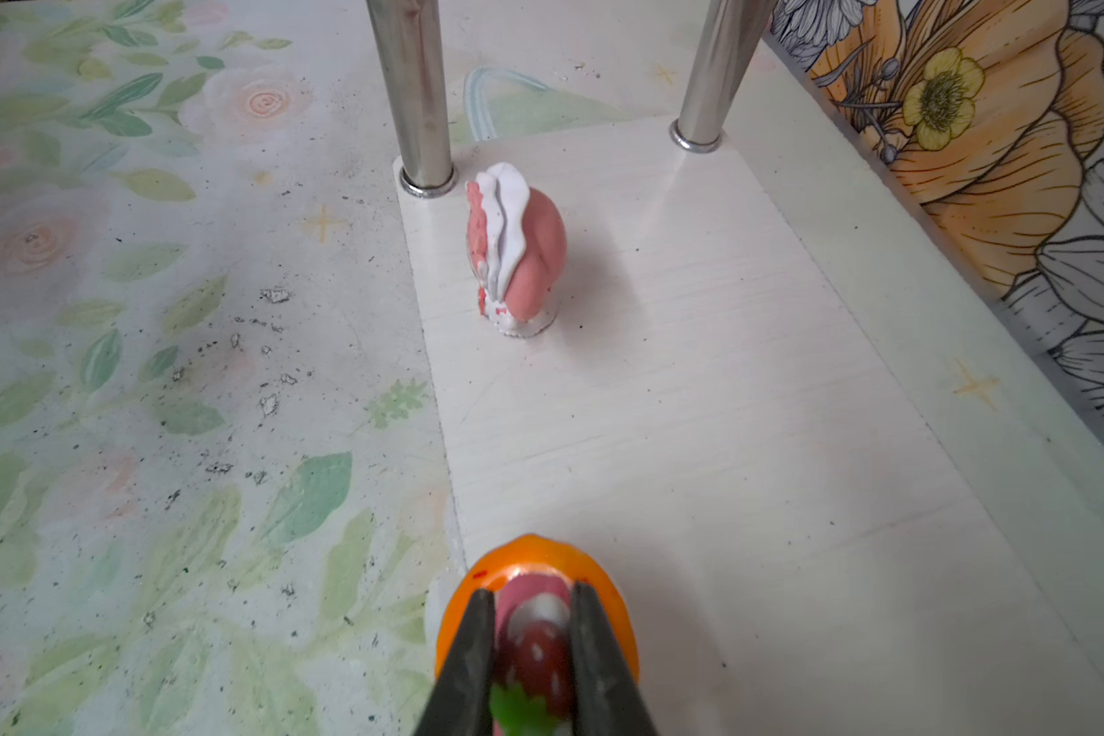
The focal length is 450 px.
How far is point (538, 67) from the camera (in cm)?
40.7
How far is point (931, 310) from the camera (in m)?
0.304
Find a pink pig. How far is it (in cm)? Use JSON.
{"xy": [516, 226], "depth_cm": 15.1}
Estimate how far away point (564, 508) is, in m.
0.167
